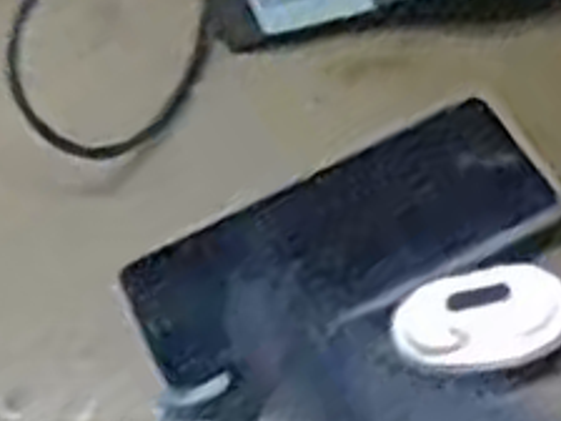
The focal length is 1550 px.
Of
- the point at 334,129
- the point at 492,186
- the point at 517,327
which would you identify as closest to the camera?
the point at 517,327

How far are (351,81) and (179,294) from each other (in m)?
0.131

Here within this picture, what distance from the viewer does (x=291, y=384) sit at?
0.568 metres

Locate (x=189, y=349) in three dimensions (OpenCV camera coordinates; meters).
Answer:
(-0.034, 0.052, 0.588)

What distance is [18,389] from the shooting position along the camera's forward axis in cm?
62.0

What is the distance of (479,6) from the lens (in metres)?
0.671

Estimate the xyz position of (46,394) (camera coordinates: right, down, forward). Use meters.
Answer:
(-0.089, 0.070, 0.611)

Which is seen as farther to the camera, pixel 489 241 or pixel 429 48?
pixel 429 48

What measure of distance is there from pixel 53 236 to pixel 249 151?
89 mm

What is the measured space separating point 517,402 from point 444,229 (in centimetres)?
8.1

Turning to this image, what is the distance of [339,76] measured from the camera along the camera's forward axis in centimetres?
67.7

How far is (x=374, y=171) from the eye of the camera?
62.7 centimetres

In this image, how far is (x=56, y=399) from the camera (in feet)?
1.985

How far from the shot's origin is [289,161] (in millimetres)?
657

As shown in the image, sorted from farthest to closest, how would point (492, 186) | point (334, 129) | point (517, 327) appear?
point (334, 129) → point (492, 186) → point (517, 327)

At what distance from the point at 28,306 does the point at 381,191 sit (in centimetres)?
15.2

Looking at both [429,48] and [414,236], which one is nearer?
[414,236]

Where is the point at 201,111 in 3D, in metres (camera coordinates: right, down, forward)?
(-0.034, -0.043, 0.684)

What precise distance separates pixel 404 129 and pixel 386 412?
13.8 centimetres

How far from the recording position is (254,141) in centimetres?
66.8

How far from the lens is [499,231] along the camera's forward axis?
58.6cm

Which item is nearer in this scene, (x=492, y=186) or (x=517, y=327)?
(x=517, y=327)

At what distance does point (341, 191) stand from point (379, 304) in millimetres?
63
